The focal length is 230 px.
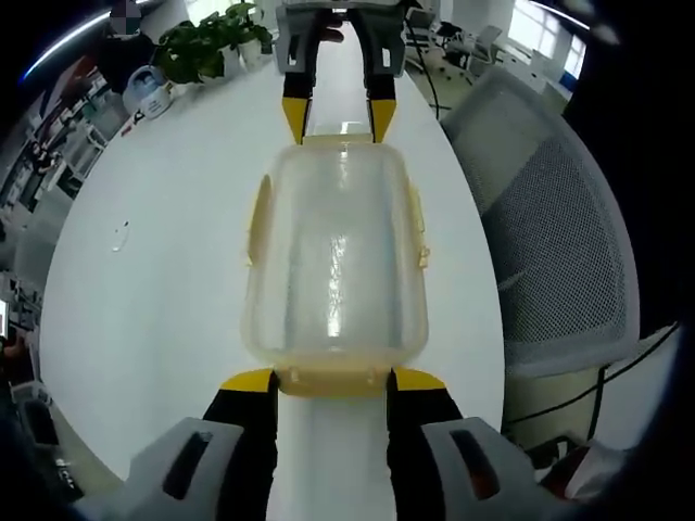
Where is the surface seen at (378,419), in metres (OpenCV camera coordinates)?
(0.034, 0.151, 0.183)

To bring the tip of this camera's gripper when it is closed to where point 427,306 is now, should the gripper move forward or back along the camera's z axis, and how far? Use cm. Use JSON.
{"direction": "forward", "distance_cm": 10.0}

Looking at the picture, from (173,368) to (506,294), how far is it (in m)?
0.424

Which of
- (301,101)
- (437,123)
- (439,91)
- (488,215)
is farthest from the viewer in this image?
(439,91)

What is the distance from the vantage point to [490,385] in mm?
185

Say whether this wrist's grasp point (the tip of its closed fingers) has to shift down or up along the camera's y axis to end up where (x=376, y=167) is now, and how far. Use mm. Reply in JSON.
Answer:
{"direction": "up", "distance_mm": 131}

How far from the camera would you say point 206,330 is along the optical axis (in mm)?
222

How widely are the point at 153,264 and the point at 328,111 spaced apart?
1.316ft

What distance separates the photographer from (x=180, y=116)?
1.462 ft

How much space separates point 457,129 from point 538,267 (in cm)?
28.0

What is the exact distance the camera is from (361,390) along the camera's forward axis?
10.8 centimetres

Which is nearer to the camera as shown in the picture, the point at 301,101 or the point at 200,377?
the point at 301,101

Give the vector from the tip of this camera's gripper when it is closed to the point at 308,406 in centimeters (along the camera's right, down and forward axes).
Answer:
(-3.0, 8.9, 6.6)

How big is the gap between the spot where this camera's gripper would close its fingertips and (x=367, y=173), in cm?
14.0

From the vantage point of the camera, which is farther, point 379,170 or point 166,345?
point 166,345

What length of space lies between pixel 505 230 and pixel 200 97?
2.847 ft

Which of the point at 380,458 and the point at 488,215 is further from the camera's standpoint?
the point at 488,215

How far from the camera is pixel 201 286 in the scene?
243 millimetres

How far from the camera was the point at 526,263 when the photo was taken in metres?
0.217

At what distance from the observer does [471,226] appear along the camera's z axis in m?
0.259

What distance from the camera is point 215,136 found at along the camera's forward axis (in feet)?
1.201

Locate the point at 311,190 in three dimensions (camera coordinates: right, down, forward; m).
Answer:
(-0.026, -0.059, 0.182)

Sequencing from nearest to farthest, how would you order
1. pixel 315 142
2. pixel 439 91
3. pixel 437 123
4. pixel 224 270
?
1. pixel 315 142
2. pixel 224 270
3. pixel 437 123
4. pixel 439 91

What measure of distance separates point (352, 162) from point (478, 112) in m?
0.293

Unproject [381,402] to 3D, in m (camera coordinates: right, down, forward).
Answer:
(0.037, 0.134, 0.189)

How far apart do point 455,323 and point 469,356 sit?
0.040m

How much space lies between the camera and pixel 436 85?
1.880 meters
